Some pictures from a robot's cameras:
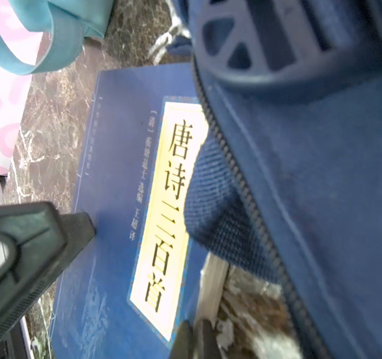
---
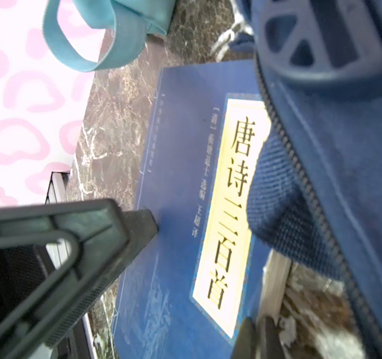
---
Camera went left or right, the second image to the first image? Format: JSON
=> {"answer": "right"}
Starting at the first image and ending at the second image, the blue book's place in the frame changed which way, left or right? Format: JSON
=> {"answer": "right"}
